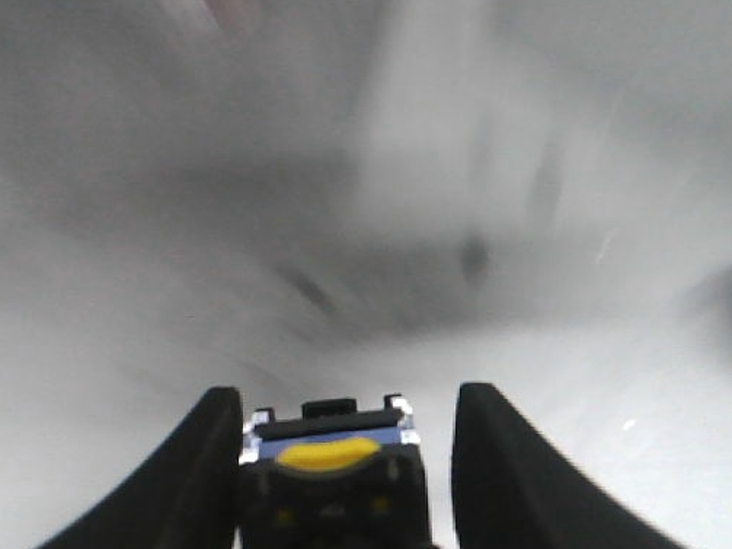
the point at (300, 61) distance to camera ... 0.202 m
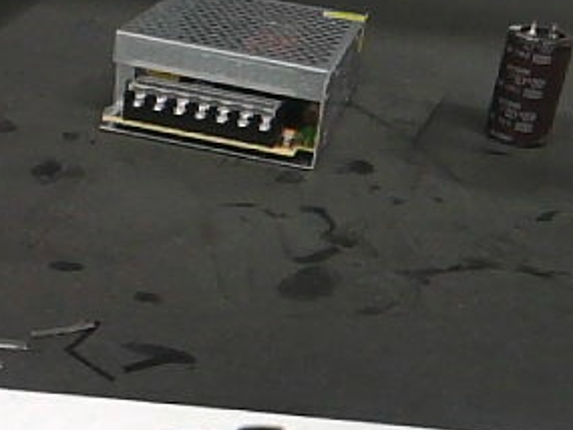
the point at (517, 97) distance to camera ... 0.471 m
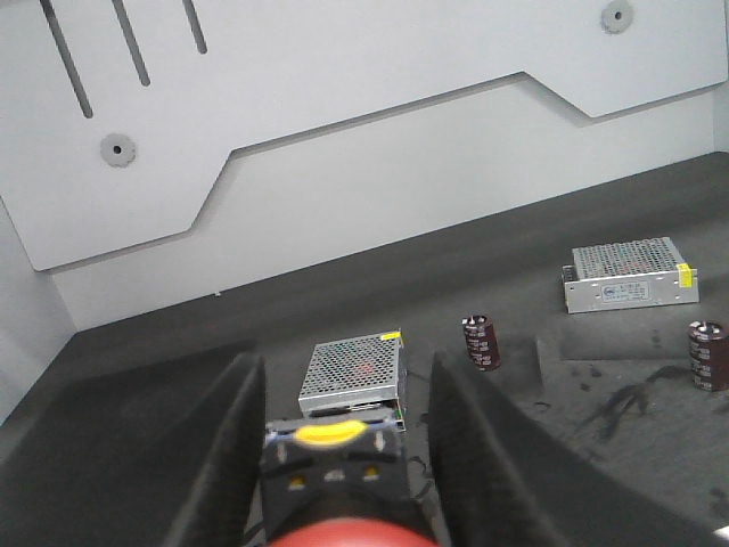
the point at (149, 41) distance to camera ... 0.846 m
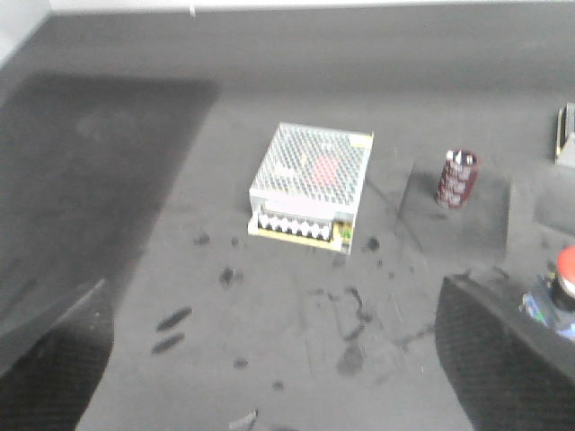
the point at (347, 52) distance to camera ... 0.651 m
